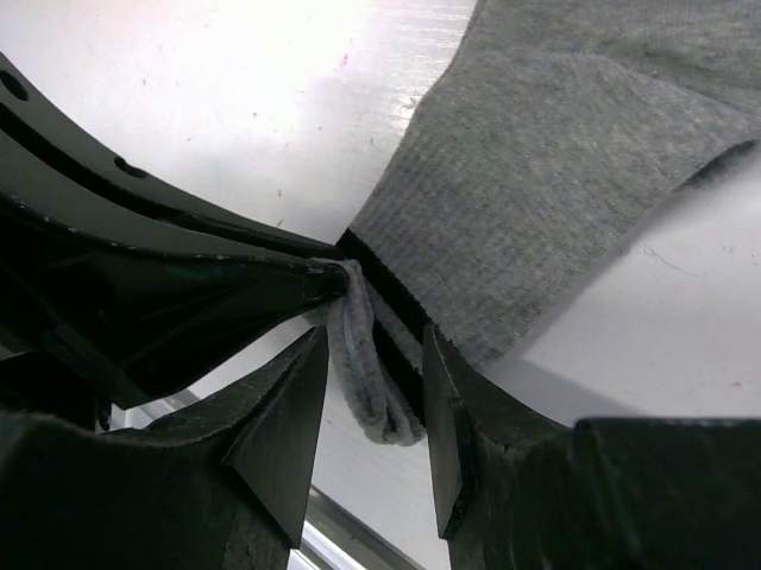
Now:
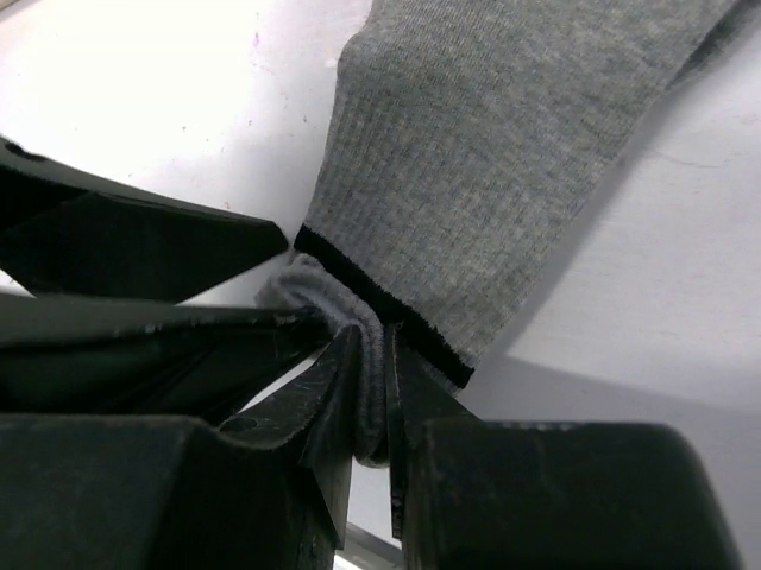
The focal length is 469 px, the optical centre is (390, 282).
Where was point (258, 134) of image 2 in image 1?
[325, 141]
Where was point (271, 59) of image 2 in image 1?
[354, 82]
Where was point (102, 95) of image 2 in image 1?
[182, 62]
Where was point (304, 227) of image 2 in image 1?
[349, 231]
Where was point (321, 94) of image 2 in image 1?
[391, 124]
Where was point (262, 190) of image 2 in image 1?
[315, 189]
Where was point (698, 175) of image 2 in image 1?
[680, 277]
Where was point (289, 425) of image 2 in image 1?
on the gripper
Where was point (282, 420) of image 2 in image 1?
on the gripper
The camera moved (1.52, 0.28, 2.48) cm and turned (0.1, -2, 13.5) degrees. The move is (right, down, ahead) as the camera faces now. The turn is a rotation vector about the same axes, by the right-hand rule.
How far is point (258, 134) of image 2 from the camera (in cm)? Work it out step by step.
Match in image 1: (325, 141)
Lens distortion: small
With the camera's turn undone = (325, 141) rotated by (-0.1, 2, -13.5) degrees = (311, 160)
Disparity in x = 311 − 258 = 53 px
Pixels from centre = 311 − 390 = -79 px
Depth = (focal length × move right − pixels from centre × move ahead) ÷ disparity = (469 × 1.52 − (-79) × 2.48) ÷ 53 = (712.88 − (-195.92)) ÷ 53 = 908.8 ÷ 53 = 17.1 cm
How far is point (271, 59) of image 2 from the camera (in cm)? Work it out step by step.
Match in image 1: (354, 82)
Lens distortion: small
With the camera's turn undone = (354, 82) rotated by (-0.1, 2, -13.5) degrees = (325, 96)
Disparity in x = 325 − 271 = 54 px
Pixels from centre = 325 − 390 = -65 px
Depth = (focal length × move right − pixels from centre × move ahead) ÷ disparity = (469 × 1.52 − (-65) × 2.48) ÷ 54 = (712.88 − (-161.2)) ÷ 54 = 874.08 ÷ 54 = 16.2 cm
